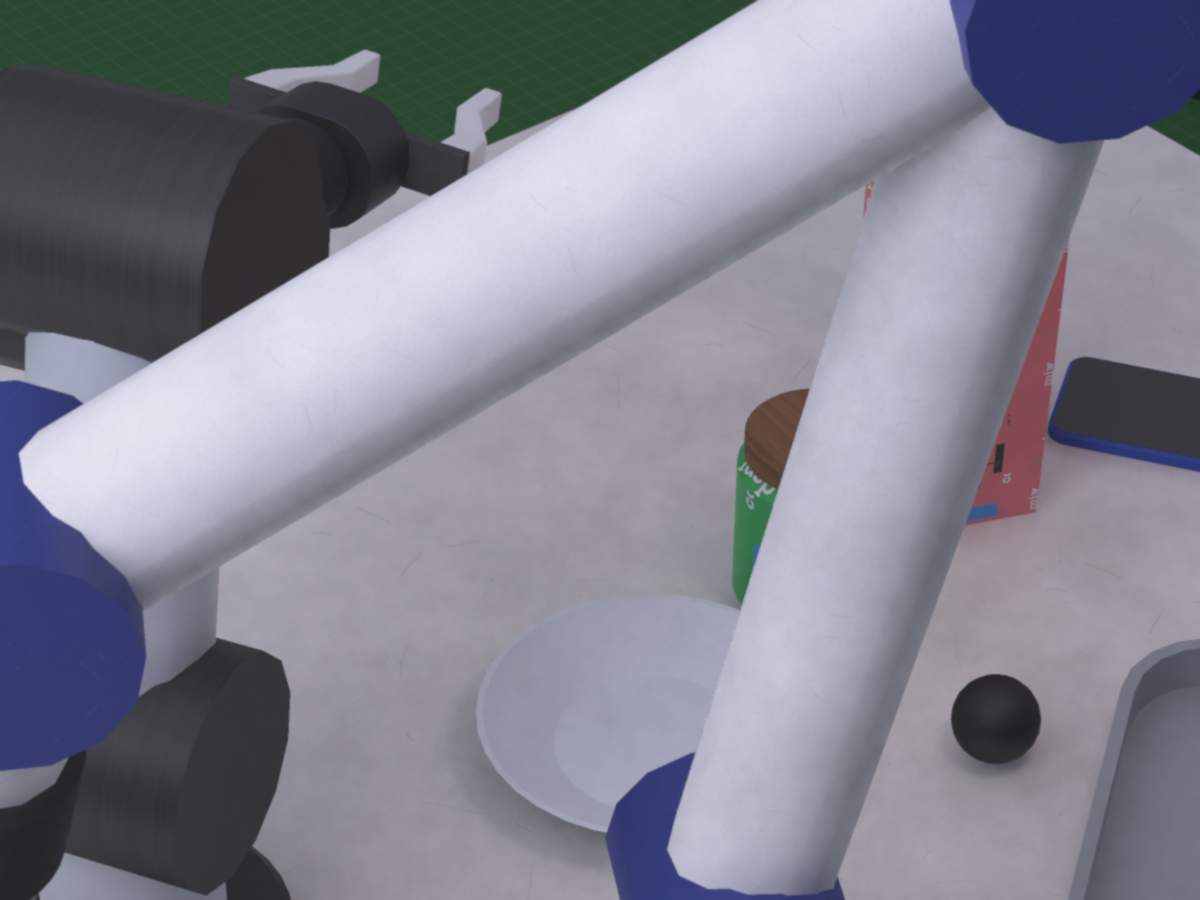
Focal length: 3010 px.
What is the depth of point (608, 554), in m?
1.45
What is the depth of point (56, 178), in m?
1.02
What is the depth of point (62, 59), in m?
2.97
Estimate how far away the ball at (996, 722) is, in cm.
131.9
